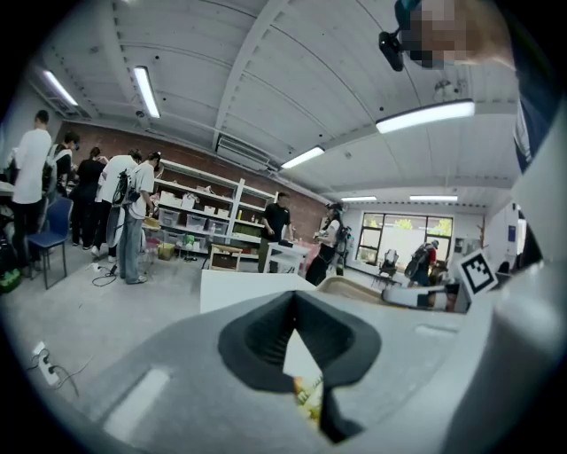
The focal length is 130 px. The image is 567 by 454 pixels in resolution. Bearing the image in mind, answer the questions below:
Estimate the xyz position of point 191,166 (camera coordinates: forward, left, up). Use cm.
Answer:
(282.5, 246.3, 154.8)

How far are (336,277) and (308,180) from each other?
14.381ft

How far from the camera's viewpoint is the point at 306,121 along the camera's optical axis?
1932mm

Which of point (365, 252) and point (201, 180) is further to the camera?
point (365, 252)

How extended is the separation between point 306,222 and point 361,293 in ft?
15.68

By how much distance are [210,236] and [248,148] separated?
7.089ft

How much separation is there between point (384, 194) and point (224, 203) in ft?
16.01

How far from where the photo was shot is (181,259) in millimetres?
2279

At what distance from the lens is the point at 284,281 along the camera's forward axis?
77.6 cm

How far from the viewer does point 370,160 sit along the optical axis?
245.0 centimetres

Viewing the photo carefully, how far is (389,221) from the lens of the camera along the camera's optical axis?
445.7 cm

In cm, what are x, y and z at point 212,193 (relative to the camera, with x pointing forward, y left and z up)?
(281.4, 175.8, 76.4)

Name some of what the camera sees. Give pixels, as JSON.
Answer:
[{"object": "yellow-green scrap", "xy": [307, 390]}]

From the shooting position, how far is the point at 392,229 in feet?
14.35

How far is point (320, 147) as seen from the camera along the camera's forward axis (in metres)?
2.07

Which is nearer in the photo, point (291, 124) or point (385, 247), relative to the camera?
point (291, 124)

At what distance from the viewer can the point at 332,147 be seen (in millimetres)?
2220

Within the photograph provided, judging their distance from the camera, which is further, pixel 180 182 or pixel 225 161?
pixel 225 161
